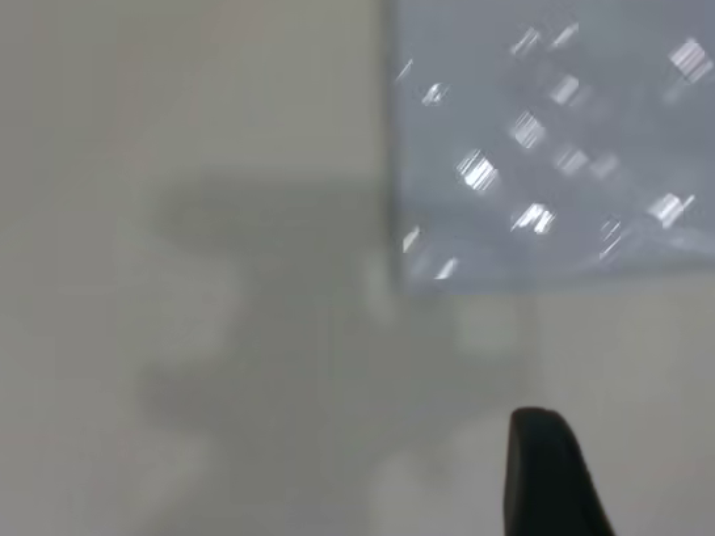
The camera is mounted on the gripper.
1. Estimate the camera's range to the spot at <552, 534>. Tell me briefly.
The spot at <552, 534> appears at a camera distance of 8.9 cm.
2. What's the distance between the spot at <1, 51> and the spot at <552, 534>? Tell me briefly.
Going straight from the spot at <1, 51> to the spot at <552, 534> covers 27.9 cm.
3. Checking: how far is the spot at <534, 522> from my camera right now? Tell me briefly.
The spot at <534, 522> appears at a camera distance of 9.2 cm.
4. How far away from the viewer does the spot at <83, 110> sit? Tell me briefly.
From the viewpoint of this photo, the spot at <83, 110> is 30.0 cm away.
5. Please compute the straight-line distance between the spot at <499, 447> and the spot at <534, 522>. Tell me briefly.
The distance of the spot at <499, 447> from the spot at <534, 522> is about 22.6 cm.
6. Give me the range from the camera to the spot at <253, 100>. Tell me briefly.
The spot at <253, 100> is at a depth of 30.1 cm.
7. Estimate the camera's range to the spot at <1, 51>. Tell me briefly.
Looking through the camera, the spot at <1, 51> is about 29.8 cm away.
